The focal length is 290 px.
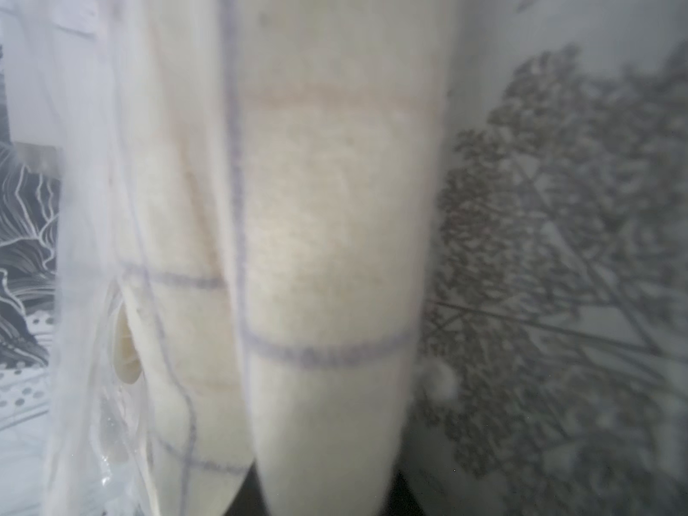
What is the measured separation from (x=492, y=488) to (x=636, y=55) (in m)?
0.083

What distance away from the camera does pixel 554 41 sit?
0.056 m

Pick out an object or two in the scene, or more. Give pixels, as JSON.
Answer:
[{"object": "scarf", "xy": [317, 224]}]

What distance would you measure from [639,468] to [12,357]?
0.858m

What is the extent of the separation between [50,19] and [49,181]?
0.991ft

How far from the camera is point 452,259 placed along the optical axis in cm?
7.3

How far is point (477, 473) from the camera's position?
0.238 ft

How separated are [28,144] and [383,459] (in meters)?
0.582

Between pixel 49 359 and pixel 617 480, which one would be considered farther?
pixel 49 359

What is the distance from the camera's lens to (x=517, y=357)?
64mm

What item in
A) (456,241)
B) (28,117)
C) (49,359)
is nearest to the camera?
(456,241)

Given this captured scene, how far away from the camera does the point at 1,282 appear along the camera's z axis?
1.662 ft

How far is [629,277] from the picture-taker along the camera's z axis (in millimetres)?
51

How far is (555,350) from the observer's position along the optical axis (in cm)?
5.9

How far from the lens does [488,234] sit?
0.067 metres

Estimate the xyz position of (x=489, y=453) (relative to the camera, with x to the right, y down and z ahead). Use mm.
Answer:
(34, 43, 70)

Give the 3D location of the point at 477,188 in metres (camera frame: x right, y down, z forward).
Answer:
(0.030, -0.014, 0.068)

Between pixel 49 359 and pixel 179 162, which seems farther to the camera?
pixel 49 359
